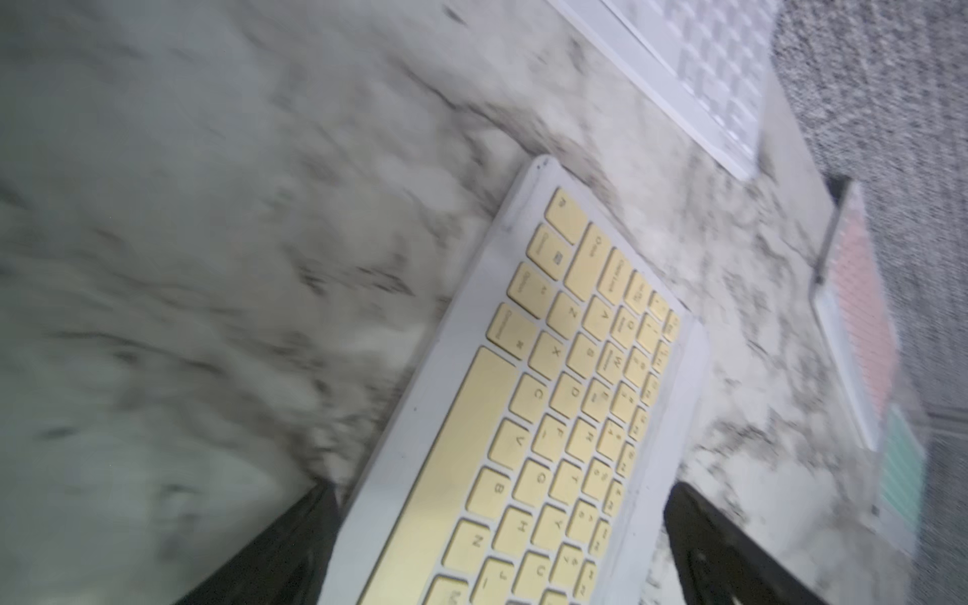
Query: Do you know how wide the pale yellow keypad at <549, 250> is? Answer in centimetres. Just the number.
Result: 1.7
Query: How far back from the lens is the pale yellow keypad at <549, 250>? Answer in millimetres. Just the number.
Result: 119
